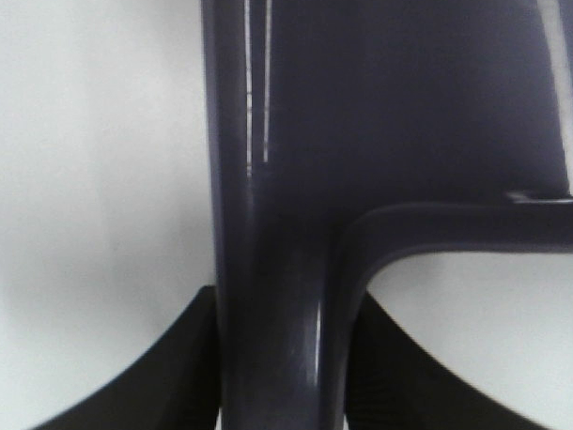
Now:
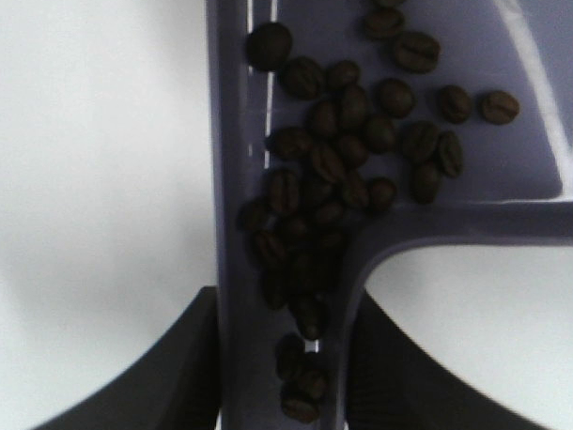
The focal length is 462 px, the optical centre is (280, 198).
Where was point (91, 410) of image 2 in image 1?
on the gripper
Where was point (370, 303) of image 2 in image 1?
on the gripper
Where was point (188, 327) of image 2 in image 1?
on the gripper
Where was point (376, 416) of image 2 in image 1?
on the gripper
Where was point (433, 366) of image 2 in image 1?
on the gripper
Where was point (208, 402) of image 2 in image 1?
on the gripper
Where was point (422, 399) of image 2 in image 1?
on the gripper
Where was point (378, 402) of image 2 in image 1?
on the gripper
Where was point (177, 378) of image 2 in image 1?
on the gripper
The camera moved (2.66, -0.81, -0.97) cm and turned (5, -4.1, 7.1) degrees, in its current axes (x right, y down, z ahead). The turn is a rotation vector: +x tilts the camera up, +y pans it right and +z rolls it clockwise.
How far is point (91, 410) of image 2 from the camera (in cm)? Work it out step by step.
Match in image 1: it moves with the camera, so can't triangulate
Depth ≈ 6.7 cm
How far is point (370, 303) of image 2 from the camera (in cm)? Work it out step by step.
Match in image 1: it moves with the camera, so can't triangulate
Depth ≈ 10.6 cm
